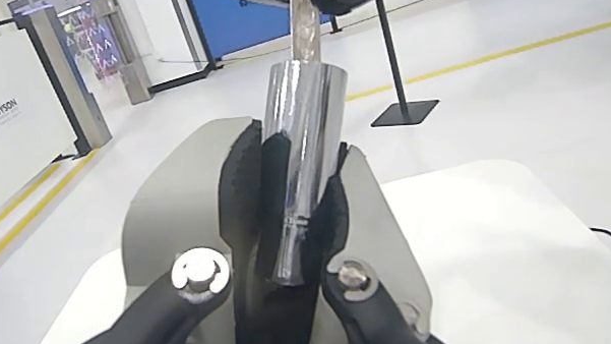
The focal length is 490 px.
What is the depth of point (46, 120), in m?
3.600
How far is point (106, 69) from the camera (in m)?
5.074
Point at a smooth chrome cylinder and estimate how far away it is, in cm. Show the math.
Pixel: (307, 93)
Opposite edges: (283, 284), (309, 62)
Apparent size = √((309 - 283)² + (284 - 62)²) = 224 px
Actual size ≈ 5.1 cm
Distance = focal length · actual size / apparent size = 490 · 5.1 / 224 = 11.2 cm
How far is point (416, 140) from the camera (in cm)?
225.3
